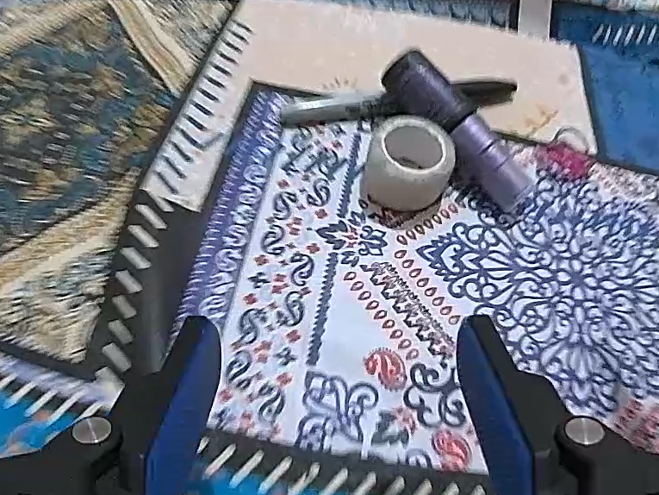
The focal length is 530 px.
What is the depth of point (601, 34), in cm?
36.5
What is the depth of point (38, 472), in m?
0.064
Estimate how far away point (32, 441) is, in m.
0.152
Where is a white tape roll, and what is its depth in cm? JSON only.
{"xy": [407, 170], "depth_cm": 21.0}
